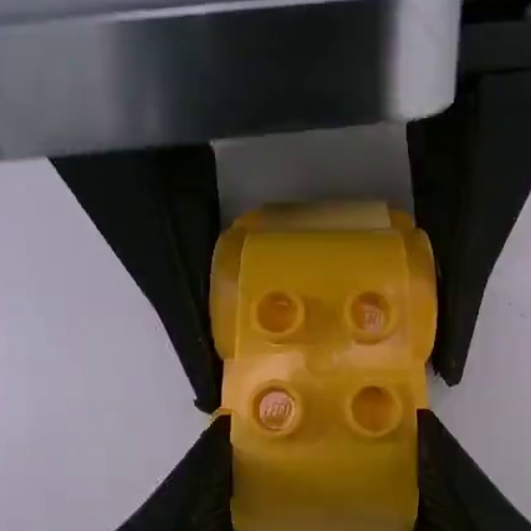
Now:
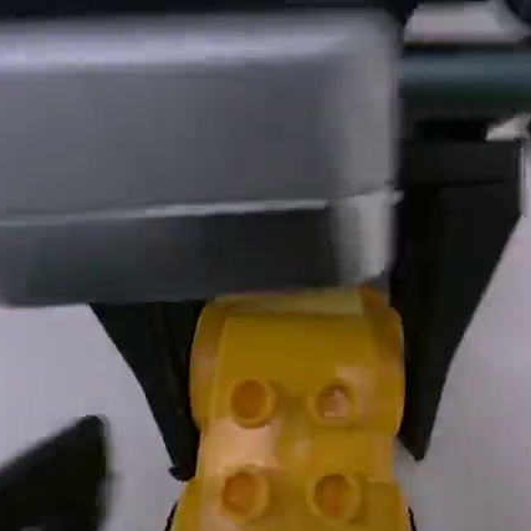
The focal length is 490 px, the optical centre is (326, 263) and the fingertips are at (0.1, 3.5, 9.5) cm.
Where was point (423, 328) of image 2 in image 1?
[455, 245]
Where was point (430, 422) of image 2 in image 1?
[467, 340]
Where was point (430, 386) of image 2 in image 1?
[465, 303]
